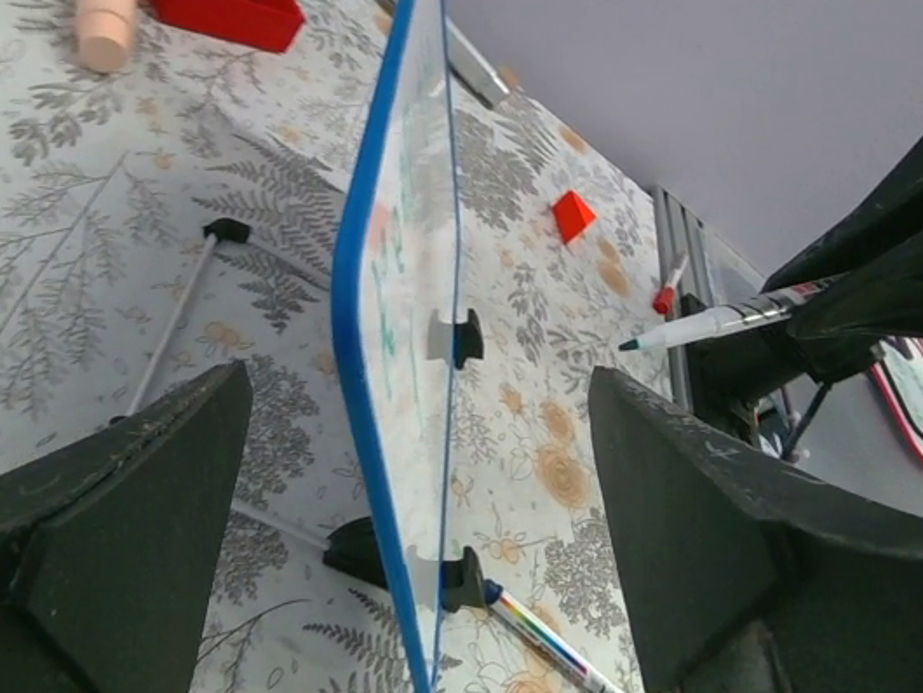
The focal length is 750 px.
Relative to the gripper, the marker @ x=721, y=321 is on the right.
